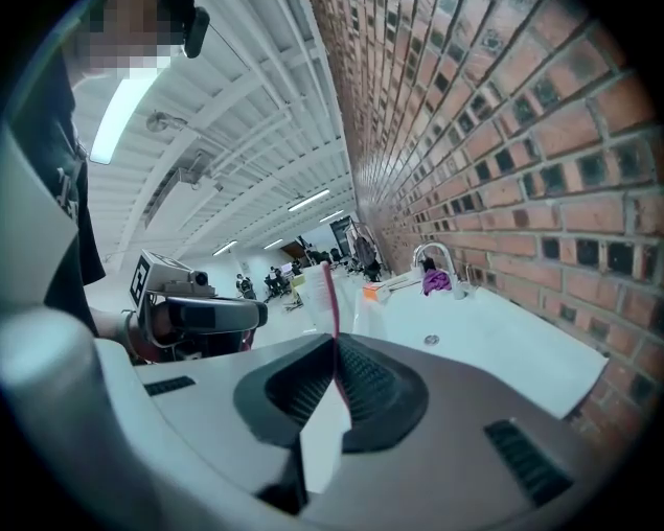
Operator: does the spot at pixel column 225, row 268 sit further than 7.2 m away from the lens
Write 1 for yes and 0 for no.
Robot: 0
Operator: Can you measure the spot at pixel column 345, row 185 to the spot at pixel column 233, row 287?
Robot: about 4.91 m
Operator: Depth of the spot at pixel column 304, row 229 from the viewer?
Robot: about 4.88 m
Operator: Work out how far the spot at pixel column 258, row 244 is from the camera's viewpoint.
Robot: about 5.07 m
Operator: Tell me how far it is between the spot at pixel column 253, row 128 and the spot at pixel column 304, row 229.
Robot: about 3.50 m
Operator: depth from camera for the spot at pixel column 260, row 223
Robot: about 4.55 m
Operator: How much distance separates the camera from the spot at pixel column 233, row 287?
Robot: about 4.87 m
